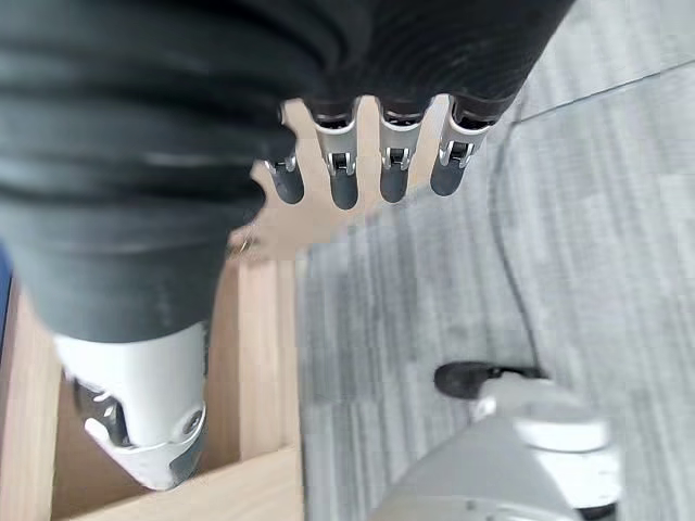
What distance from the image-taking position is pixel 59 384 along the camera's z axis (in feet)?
1.431

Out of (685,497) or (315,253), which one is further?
(315,253)

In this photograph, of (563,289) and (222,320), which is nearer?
(563,289)

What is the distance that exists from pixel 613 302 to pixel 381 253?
416 mm

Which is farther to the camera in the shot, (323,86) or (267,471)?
(267,471)

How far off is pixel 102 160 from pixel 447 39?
0.186 ft

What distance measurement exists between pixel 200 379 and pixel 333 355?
2.338ft

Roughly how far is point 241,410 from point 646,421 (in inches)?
28.76

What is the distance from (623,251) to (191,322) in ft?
2.347

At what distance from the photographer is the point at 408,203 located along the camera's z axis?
76.1 cm

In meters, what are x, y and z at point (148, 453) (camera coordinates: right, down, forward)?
(-0.042, 0.039, 0.077)

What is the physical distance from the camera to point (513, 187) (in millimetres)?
665

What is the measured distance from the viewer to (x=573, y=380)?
559 mm

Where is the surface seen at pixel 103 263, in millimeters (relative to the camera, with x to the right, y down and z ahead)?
(-32, -2, 47)

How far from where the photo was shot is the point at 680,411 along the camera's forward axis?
0.490 metres

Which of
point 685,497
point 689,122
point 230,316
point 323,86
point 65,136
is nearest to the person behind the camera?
point 65,136

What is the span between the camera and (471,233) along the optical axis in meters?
0.684

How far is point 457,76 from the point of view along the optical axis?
6.7 centimetres

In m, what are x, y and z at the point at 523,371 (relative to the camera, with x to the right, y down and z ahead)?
(0.330, 0.160, 0.593)

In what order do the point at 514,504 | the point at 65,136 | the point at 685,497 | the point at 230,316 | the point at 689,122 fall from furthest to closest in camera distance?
the point at 230,316
the point at 689,122
the point at 685,497
the point at 514,504
the point at 65,136

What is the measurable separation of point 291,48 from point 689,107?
32.58 inches

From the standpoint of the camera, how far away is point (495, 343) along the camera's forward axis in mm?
622

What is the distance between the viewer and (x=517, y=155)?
67.3 centimetres
